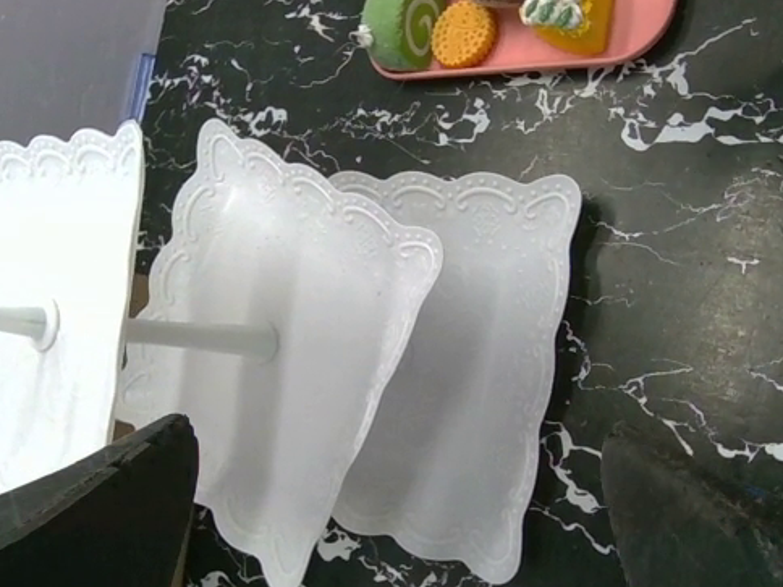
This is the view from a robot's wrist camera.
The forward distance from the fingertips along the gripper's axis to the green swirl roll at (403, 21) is 37.8 centimetres.
